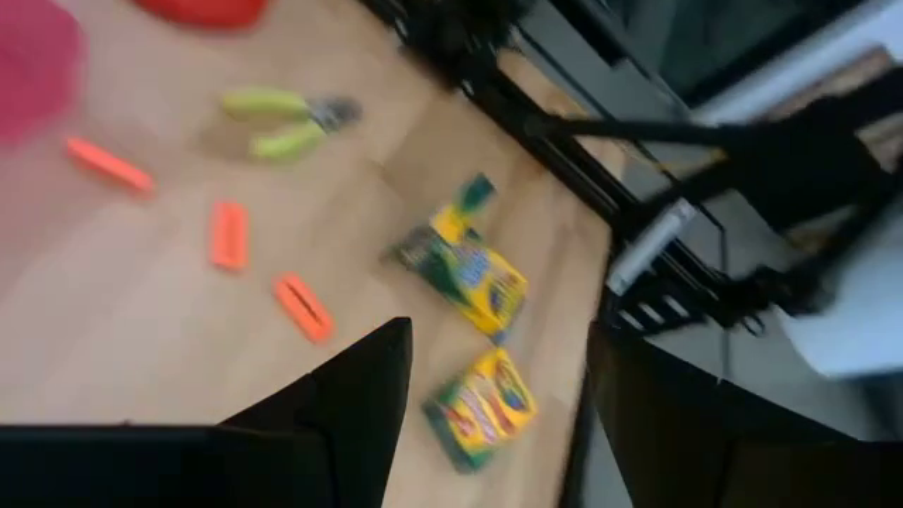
Q: Along the approach vector, what's the offset from the TCP to the pliers? Give it in centimetres.
A: 38 cm
Q: How far is the orange stick at pixel (102, 161) from the fingertips, broken down into sideways, up-down and forward-back? Give it in centimetres.
A: left: 26 cm, up: 1 cm and forward: 23 cm
Q: Give me the side offset to the pliers, measured from the fingertips. Give it in centimetres.
A: left: 15 cm
